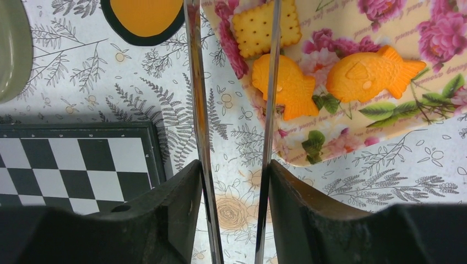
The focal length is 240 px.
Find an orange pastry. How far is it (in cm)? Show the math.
Location: (367, 72)
Edges: (327, 78), (422, 69)
Size in pixels = √((422 - 327)² + (78 - 69)²) = 95 px
Actual size ≈ 6.3 cm
Distance from the camera = focal length · actual size / size in pixels = 240 · 6.3 / 95 = 15.9 cm
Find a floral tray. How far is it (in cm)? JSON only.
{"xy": [349, 27], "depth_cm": 16.9}
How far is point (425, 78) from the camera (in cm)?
17.1
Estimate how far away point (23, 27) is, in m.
0.22
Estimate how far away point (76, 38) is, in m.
0.22
